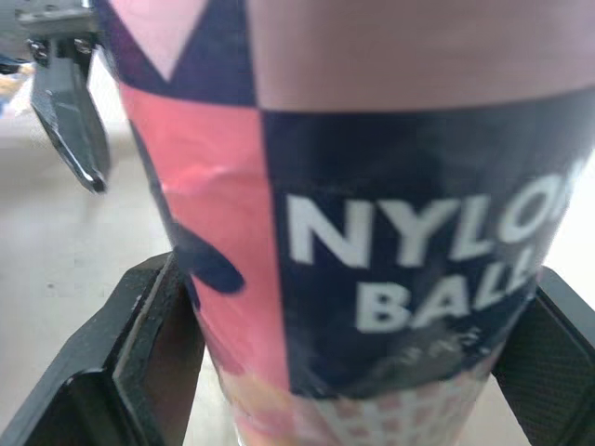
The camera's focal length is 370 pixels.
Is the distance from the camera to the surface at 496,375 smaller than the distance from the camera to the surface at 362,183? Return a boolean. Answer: false
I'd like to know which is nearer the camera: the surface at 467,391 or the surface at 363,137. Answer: the surface at 363,137
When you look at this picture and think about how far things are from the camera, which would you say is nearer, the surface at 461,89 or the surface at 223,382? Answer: the surface at 461,89
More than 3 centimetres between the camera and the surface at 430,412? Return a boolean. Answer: true
